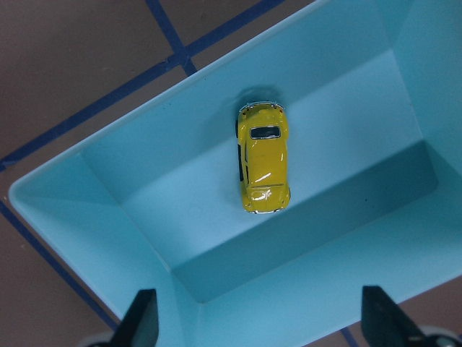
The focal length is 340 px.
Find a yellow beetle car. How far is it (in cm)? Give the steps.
Position in the image: (262, 128)
Edge pixels: (259, 101), (268, 212)
Size in the image = sqrt((268 - 259)^2 + (212 - 101)^2) = 111 px
Physical size ≈ 10.3 cm
Distance = focal length * physical size / size in the image = 340 * 10.3 / 111 = 31.5 cm
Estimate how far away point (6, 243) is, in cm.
36.0
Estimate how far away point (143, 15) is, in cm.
28.3
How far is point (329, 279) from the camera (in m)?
0.330
